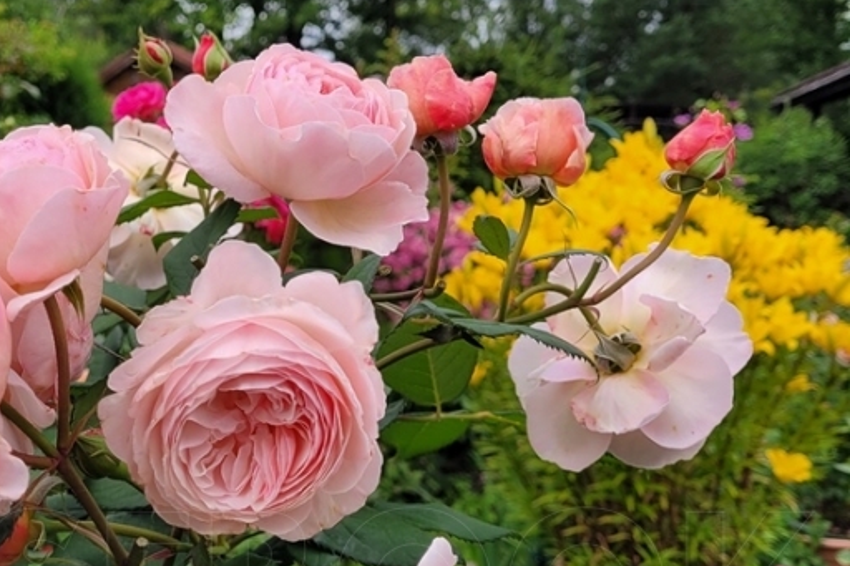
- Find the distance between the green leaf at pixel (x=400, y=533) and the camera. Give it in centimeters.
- approx. 45.7cm
